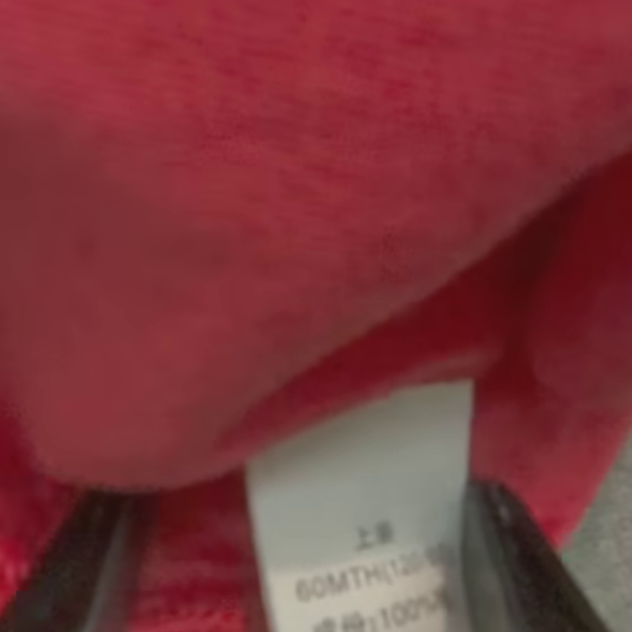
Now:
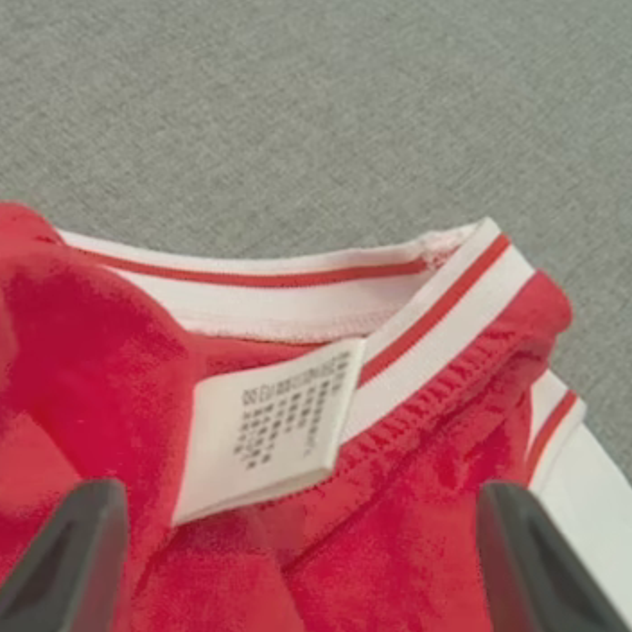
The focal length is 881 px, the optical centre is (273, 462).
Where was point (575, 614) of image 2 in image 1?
on the gripper
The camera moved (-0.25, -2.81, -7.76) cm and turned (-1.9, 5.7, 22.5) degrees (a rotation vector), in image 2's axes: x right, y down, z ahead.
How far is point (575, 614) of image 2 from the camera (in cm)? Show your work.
Same point in image 1: it moves with the camera, so can't triangulate
Depth: about 8.5 cm
